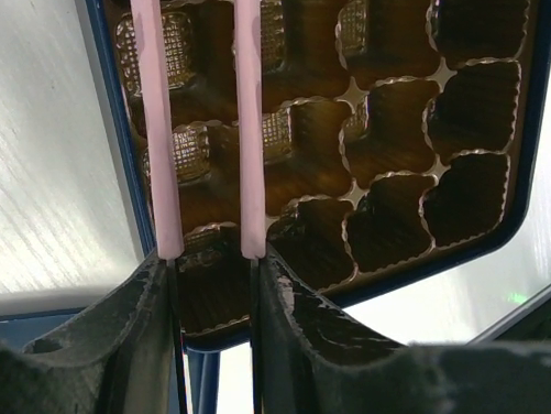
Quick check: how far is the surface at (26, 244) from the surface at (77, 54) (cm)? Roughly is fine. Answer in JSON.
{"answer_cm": 9}
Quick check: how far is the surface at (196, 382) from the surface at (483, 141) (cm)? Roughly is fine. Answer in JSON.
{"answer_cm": 20}
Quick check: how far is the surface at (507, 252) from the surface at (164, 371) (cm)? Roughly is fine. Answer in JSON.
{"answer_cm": 31}
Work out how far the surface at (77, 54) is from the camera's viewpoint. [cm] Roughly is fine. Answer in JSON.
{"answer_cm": 18}
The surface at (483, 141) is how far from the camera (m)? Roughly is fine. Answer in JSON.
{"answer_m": 0.23}
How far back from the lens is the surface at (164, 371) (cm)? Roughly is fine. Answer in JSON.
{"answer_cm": 10}
